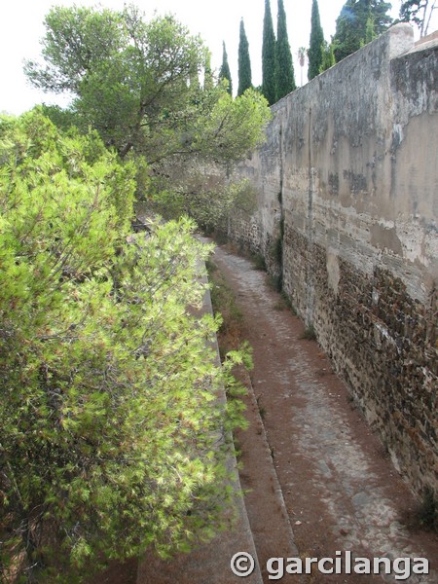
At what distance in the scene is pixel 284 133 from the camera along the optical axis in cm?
1260

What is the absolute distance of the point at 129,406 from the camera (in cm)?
292

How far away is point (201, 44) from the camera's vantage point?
918 centimetres

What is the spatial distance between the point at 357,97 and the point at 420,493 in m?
5.26

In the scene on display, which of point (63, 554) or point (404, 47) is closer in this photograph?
point (63, 554)

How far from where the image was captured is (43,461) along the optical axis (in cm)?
299

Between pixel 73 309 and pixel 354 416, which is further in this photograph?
pixel 354 416

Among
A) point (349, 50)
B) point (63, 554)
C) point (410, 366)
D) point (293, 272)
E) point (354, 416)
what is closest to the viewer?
point (63, 554)

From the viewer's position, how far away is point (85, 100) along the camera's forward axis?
27.9 ft

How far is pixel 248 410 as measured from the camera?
7547mm

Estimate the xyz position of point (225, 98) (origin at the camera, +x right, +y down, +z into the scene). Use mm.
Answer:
(133, -4071, 10648)

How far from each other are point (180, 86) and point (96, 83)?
5.58 feet

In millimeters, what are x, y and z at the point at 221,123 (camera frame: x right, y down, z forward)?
(50, -3462, 10359)

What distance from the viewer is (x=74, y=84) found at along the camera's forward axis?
10.1 m

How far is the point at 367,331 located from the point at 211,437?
4179mm

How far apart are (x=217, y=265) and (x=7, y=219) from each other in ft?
50.1

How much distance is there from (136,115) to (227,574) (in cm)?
752

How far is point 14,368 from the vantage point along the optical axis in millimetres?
2736

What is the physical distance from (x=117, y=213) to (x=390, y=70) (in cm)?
391

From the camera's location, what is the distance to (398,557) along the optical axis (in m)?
5.04

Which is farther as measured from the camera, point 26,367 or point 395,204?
point 395,204

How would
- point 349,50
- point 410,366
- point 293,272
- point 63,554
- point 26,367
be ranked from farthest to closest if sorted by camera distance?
point 349,50, point 293,272, point 410,366, point 63,554, point 26,367

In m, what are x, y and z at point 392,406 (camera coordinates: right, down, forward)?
(2.18, 1.43, 6.33)
